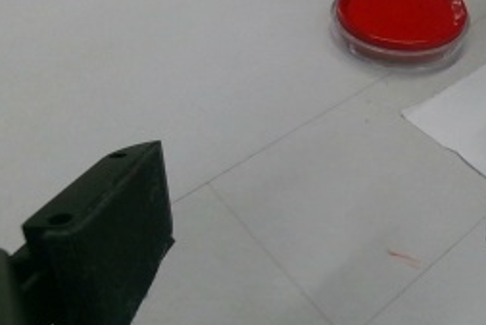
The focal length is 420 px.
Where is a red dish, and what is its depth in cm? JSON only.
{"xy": [400, 20], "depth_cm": 23.8}
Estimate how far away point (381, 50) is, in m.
0.226
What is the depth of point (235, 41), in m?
0.248
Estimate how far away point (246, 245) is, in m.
0.171
